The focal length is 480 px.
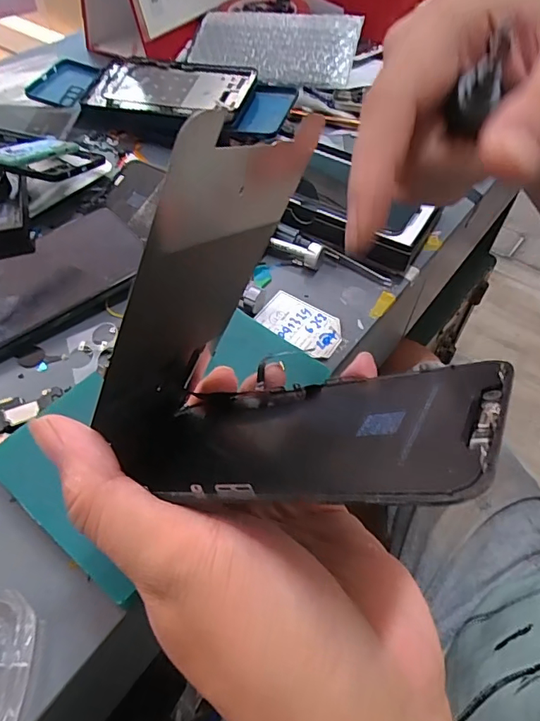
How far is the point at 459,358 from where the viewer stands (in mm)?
1260

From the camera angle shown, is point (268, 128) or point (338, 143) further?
point (338, 143)

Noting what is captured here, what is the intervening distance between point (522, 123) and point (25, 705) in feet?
0.925

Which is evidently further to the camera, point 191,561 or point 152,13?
point 152,13

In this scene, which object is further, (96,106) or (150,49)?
(150,49)

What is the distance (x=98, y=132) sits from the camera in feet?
1.538

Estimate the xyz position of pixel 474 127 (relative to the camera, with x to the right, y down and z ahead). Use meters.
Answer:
(0.076, -0.087, 0.180)

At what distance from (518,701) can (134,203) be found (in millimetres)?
419

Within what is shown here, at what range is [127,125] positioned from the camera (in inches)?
18.35

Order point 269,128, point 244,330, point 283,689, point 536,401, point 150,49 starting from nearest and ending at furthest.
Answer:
point 283,689 → point 244,330 → point 269,128 → point 150,49 → point 536,401

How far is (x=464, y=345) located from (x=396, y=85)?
1.229 m

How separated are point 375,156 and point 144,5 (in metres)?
0.514

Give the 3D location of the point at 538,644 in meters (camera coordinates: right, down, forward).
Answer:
(0.163, 0.173, 0.294)

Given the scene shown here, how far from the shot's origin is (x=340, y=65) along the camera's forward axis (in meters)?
0.484

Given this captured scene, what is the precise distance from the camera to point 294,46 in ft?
1.623

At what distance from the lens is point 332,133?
48.8 cm

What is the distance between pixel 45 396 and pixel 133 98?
0.325 metres

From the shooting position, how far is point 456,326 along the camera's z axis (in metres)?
1.030

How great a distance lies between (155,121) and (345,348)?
0.297 m

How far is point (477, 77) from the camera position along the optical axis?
0.541 feet

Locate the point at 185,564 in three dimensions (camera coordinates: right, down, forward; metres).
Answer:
(-0.024, 0.057, 0.134)

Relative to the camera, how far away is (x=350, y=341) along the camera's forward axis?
1.070 feet

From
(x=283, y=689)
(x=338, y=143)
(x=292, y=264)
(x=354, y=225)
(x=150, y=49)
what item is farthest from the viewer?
(x=150, y=49)
